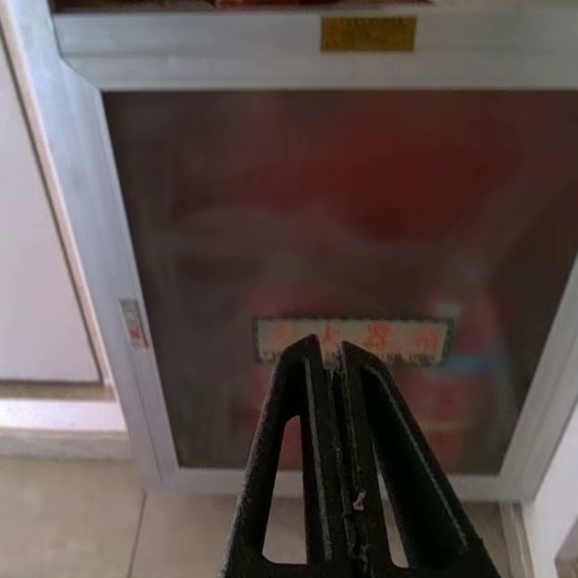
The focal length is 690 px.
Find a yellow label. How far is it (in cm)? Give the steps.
Position in the image: (350, 33)
Edges: (321, 33), (415, 33)
Apparent size = 415 - 321 = 94 px
Physical size ≈ 8.9 cm
Distance = focal length · physical size / apparent size = 690 · 8.9 / 94 = 65.3 cm
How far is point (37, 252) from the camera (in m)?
1.134
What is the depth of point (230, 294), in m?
0.900
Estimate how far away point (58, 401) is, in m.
1.361
